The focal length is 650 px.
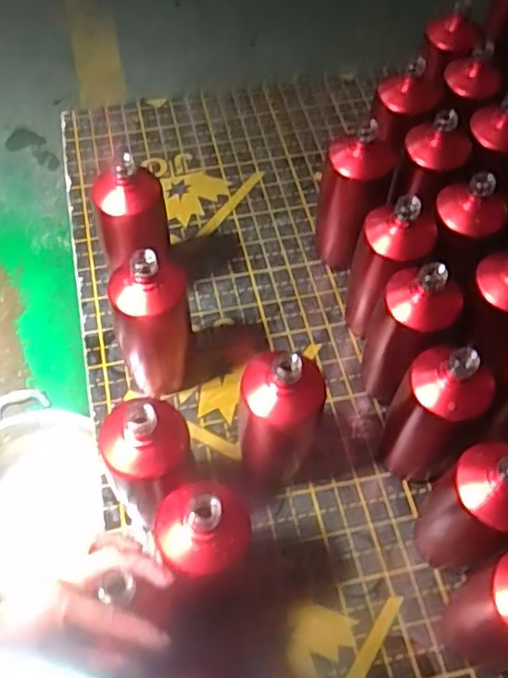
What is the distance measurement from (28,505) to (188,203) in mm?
614

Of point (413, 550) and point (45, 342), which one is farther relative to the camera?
point (45, 342)

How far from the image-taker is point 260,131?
104.6cm

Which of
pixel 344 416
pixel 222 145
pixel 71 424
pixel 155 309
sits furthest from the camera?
pixel 71 424

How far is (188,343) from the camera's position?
0.827 meters

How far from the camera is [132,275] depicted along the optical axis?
648 millimetres

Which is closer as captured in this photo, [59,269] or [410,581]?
[410,581]

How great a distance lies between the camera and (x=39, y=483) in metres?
1.162

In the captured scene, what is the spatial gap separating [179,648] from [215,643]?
1.42 inches

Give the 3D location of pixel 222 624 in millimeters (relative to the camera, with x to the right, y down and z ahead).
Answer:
(-31, 289, 653)

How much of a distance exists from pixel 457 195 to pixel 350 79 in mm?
466

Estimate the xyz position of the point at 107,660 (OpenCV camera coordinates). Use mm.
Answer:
(-106, 232, 462)

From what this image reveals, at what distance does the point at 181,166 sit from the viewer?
100.5cm

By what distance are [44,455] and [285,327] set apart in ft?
1.880

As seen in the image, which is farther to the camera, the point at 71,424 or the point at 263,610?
the point at 71,424

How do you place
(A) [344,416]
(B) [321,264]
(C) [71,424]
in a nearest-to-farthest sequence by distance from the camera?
(A) [344,416]
(B) [321,264]
(C) [71,424]

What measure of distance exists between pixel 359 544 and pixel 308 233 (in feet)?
1.447

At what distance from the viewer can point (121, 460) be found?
22.38 inches

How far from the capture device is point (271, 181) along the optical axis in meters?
0.986

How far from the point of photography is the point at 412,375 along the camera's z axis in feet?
2.061

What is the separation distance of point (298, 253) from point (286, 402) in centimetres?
37.2

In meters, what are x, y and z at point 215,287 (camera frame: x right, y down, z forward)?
(-0.052, -0.069, 0.876)

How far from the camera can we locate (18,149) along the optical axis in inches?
70.09
